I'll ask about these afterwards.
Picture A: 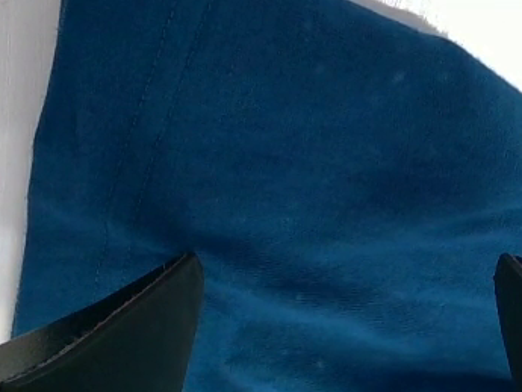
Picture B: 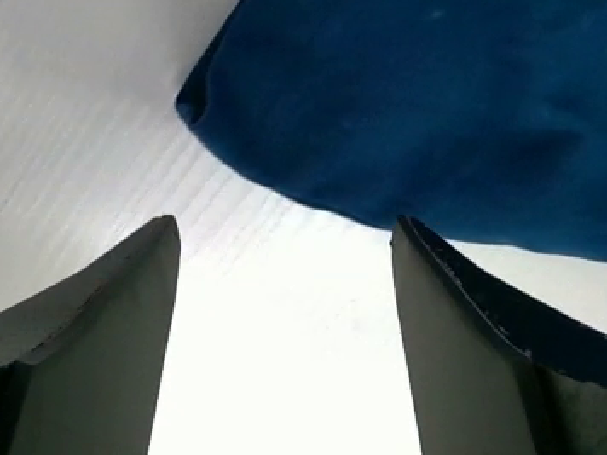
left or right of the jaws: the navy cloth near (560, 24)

Right

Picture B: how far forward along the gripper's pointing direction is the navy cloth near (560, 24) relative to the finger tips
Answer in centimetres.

4.8cm

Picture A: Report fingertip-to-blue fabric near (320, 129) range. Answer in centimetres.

3.5cm

